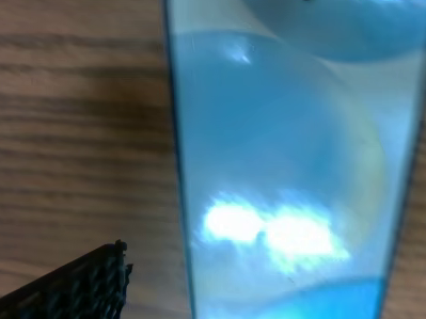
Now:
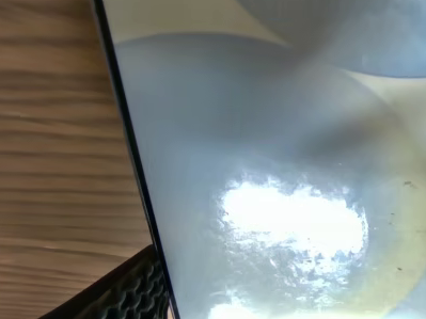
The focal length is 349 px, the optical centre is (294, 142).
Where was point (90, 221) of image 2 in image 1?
[28, 239]
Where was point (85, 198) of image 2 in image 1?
[26, 215]
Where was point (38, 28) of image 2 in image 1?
out of view
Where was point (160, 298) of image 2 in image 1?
on the gripper
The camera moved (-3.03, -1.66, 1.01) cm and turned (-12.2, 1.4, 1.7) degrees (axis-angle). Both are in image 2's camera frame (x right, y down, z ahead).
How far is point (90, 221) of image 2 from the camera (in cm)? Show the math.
In image 1: (28, 239)
Lens distortion: small
Corrected for the turn = (28, 239) rotated by (12.2, -1.4, -1.7) degrees = (27, 171)
Shift in x = 27 − 90 = -63 px
Pixels from centre = 27 − 294 = -267 px
Depth = (focal length × move right − pixels from centre × move ahead) ÷ shift = (349 × (-3.03) − (-267) × 1.01) ÷ (-63) = (-1057.47 − (-269.67)) ÷ (-63) = -787.8 ÷ (-63) = 12.5 cm
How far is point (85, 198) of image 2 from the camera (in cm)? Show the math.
In image 1: (26, 215)
Lens distortion: small
Corrected for the turn = (26, 215) rotated by (12.2, -1.4, -1.7) degrees = (20, 148)
Shift in x = 20 − 85 = -65 px
Pixels from centre = 20 − 294 = -274 px
Depth = (focal length × move right − pixels from centre × move ahead) ÷ shift = (349 × (-3.03) − (-274) × 1.01) ÷ (-65) = (-1057.47 − (-276.74)) ÷ (-65) = -780.73 ÷ (-65) = 12.0 cm
